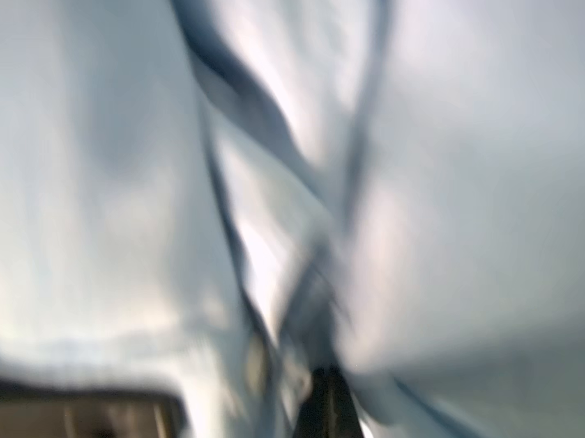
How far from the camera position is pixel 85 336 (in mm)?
67

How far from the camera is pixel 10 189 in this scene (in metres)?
0.064

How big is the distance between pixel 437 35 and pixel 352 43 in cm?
1.6

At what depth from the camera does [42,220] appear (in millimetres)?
64

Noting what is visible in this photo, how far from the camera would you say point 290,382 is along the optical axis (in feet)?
0.293

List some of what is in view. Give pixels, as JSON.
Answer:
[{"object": "shirt", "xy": [519, 174]}]

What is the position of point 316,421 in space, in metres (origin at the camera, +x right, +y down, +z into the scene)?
(0.006, 0.048, 0.068)

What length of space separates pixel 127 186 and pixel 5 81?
0.092ft

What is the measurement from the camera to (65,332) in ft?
0.218

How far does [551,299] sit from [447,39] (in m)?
0.056

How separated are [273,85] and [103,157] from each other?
3.8 centimetres

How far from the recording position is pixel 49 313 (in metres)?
0.066

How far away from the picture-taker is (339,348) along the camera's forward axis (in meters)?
0.085

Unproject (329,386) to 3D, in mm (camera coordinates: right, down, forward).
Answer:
(11, 46, 80)

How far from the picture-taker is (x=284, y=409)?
9.1 cm
